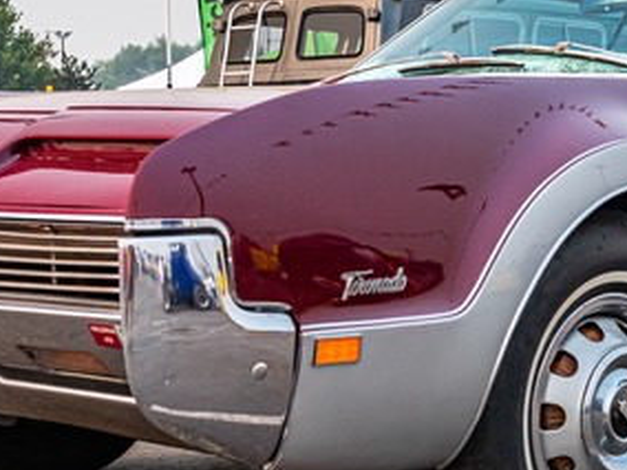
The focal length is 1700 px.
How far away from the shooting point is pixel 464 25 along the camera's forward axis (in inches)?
176

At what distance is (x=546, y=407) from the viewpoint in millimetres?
3224

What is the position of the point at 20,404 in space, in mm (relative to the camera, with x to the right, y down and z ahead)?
(-549, 320, 3248)

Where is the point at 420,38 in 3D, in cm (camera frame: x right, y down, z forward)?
(28, -52, 447)

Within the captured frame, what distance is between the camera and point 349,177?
294 cm

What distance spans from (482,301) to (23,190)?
879 millimetres

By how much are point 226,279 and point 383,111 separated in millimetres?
460

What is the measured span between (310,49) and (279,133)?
30.3 feet

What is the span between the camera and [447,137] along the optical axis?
9.95 feet

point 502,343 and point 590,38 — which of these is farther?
point 590,38

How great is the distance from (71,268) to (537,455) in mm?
923

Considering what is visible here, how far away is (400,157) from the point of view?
2984 mm

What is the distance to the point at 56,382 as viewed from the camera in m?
3.13

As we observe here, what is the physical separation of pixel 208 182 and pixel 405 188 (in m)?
0.34

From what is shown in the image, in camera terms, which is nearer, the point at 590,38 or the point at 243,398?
the point at 243,398

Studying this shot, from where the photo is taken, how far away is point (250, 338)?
2837 mm

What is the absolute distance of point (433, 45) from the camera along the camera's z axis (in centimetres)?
441

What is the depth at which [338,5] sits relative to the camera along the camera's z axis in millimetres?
12012

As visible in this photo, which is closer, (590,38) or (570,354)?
(570,354)

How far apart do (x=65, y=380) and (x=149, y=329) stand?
1.10 ft

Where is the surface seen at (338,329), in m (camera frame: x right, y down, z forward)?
(0.04, 0.16, 2.87)
